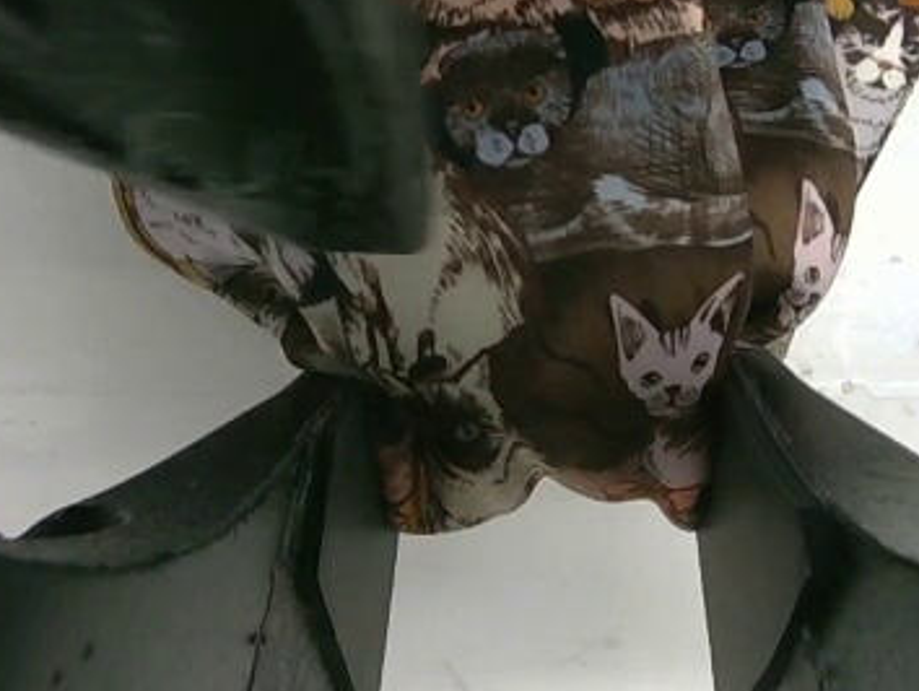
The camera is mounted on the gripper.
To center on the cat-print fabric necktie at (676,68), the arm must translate right.
